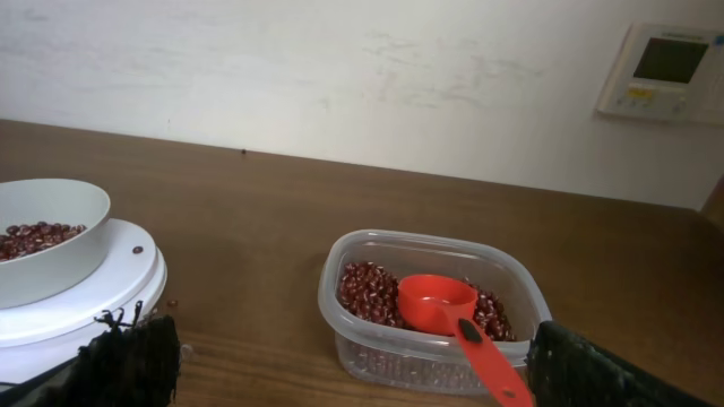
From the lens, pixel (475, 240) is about 0.463 m away.
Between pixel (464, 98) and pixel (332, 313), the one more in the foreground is pixel (332, 313).
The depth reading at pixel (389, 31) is 0.535 m.
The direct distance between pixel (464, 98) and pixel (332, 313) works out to 0.450 m.
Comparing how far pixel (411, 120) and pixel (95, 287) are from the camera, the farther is pixel (411, 120).
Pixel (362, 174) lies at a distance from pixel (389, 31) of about 0.219 m.
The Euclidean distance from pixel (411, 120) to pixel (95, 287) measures 0.470 m.
